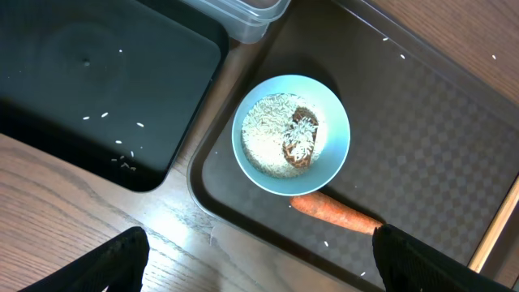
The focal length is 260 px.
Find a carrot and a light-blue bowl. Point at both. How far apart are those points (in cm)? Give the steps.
Carrot: at (314, 203), depth ≈ 28.5 cm
Light-blue bowl: at (294, 84), depth ≈ 27.7 cm
Difference in the image plane ≈ 12.9 cm
Depth difference = 28.5 - 27.7 = 0.8 cm
Distance = √(difference in the image plane² + depth difference²) = √(12.9² + 0.8²) = 12.9 cm
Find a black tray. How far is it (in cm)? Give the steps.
Pixel: (426, 177)
Edges: (302, 260), (424, 43)
Apparent size = √((424 - 302)² + (260 - 43)²) = 249 px
True size ≈ 30.6 cm
Distance from the camera = focal length × true size / apparent size = 260 × 30.6 / 249 = 32.0 cm
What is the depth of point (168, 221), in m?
0.299
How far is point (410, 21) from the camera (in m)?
0.325
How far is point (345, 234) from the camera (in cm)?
32.3
